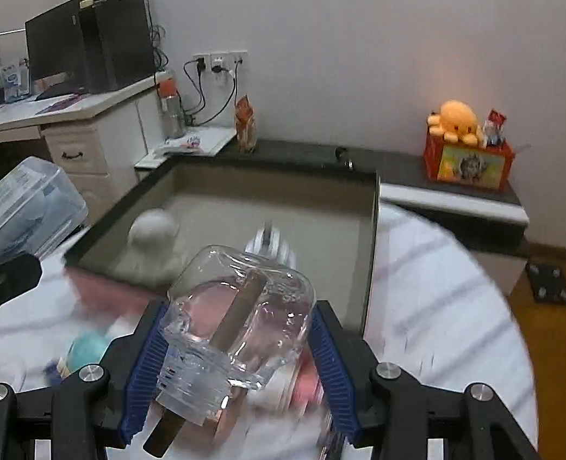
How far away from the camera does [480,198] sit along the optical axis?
3.349ft

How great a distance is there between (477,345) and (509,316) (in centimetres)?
6.2

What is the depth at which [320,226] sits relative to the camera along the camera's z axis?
0.39m

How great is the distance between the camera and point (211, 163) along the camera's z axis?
0.44m

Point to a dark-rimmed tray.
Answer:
(371,244)

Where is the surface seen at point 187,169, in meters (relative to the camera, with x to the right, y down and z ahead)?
(-0.132, -0.085, 0.451)

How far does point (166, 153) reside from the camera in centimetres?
123.5

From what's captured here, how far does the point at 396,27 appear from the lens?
1024mm

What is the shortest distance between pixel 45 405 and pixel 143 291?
0.20 m

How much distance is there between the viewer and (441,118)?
103.0 cm

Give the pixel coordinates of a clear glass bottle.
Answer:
(237, 320)

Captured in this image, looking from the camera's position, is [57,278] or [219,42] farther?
[219,42]

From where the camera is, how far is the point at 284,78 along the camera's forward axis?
124.9cm

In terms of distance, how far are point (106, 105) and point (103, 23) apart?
0.34 meters

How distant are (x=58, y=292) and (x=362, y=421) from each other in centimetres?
35.8

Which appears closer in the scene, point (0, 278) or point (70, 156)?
point (0, 278)

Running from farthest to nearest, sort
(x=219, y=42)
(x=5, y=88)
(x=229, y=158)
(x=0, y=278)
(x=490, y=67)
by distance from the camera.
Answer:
(x=5, y=88)
(x=219, y=42)
(x=490, y=67)
(x=229, y=158)
(x=0, y=278)

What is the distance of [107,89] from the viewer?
3.548ft

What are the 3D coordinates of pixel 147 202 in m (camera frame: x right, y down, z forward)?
(-0.170, -0.034, 0.398)
